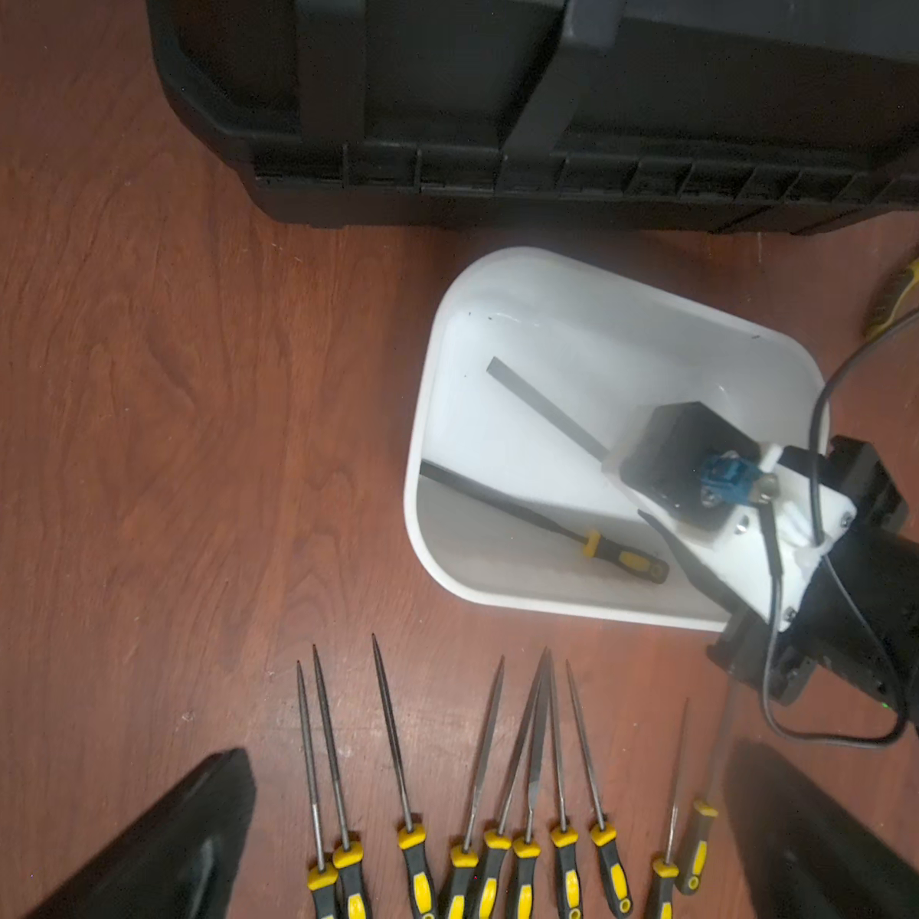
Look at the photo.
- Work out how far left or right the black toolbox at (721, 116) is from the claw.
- right 8.9 cm
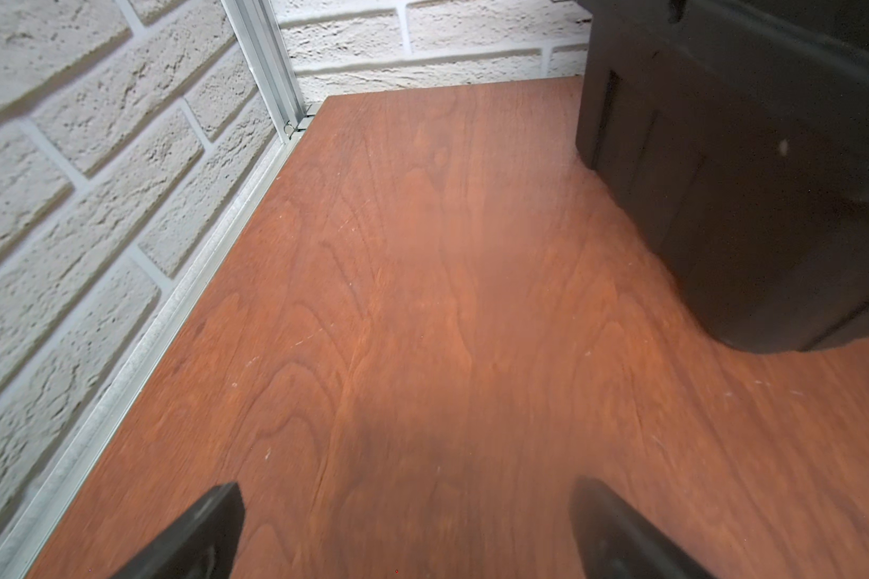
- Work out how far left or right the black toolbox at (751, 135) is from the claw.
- right 12.1 cm
